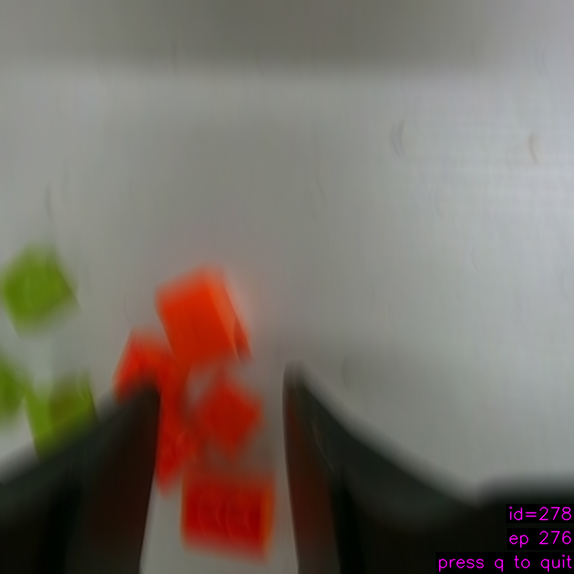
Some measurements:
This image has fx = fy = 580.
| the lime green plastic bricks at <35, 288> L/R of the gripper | Left |
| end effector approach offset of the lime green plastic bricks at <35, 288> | 3 centimetres |
